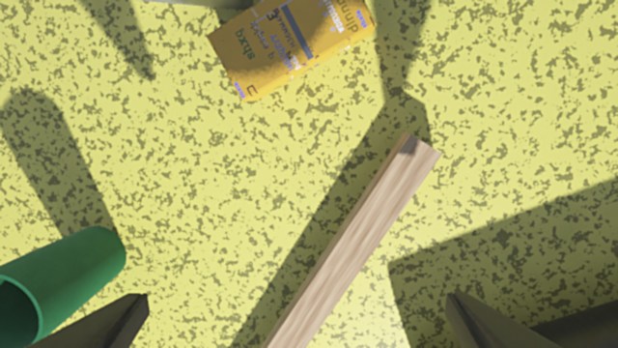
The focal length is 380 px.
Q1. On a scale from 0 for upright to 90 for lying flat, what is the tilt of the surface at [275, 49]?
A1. About 90°

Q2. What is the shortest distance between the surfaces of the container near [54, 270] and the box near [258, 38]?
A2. About 9.9 cm

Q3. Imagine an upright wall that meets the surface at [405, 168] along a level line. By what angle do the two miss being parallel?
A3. About 90°

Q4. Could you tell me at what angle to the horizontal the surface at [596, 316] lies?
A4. About 80°

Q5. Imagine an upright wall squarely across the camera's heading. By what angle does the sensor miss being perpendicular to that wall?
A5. About 13°

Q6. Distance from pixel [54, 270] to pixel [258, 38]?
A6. About 12.1 cm

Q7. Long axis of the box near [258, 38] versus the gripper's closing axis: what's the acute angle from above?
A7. About 28°

